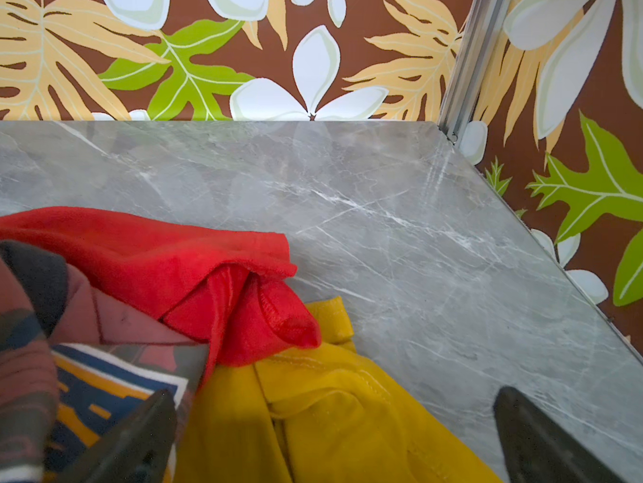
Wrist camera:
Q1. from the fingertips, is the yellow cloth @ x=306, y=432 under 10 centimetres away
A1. yes

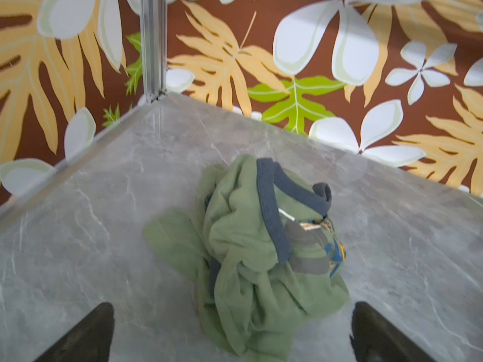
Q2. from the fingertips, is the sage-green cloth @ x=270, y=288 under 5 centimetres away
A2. no

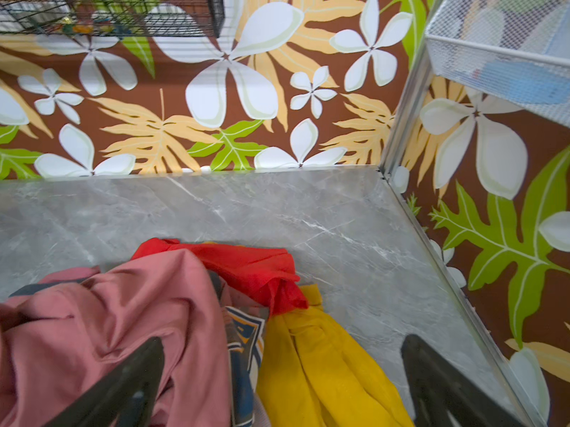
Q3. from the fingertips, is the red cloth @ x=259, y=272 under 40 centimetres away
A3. yes

